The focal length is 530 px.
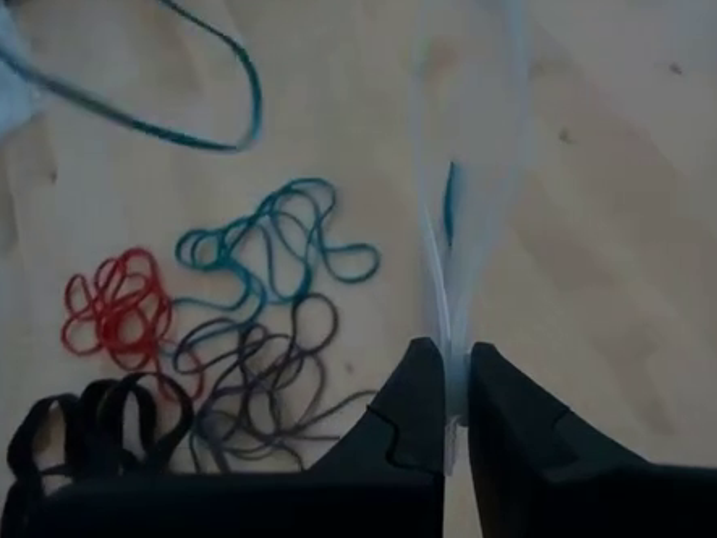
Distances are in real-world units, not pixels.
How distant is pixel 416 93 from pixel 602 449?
0.302 metres

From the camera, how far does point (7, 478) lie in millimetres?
328

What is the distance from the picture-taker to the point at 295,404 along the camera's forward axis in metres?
0.284

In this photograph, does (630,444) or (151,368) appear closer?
(630,444)

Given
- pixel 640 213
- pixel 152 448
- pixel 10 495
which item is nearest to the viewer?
pixel 640 213

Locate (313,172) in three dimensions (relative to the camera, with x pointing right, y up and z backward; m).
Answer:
(-0.028, 0.060, -0.335)

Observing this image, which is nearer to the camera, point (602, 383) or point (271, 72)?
point (602, 383)

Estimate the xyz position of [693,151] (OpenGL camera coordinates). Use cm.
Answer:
(17.4, 6.1, -26.0)

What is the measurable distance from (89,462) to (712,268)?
0.338 m

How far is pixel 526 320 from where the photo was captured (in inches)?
10.21

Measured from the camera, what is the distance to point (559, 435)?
0.063 meters

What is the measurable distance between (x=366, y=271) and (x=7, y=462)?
0.236m

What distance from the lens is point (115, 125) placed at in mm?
410

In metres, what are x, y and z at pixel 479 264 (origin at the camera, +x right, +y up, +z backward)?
(0.065, 0.002, -0.278)

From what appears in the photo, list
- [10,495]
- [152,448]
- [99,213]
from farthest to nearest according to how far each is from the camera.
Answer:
1. [99,213]
2. [10,495]
3. [152,448]

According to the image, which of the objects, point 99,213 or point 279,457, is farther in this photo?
point 99,213

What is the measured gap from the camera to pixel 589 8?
1.022ft

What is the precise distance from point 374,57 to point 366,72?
12 millimetres

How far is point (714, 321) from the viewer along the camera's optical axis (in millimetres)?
230

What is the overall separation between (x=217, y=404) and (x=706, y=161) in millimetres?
291

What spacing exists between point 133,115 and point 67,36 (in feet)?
0.438

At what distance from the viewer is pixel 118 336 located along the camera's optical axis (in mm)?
338

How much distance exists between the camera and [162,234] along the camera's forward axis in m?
0.357
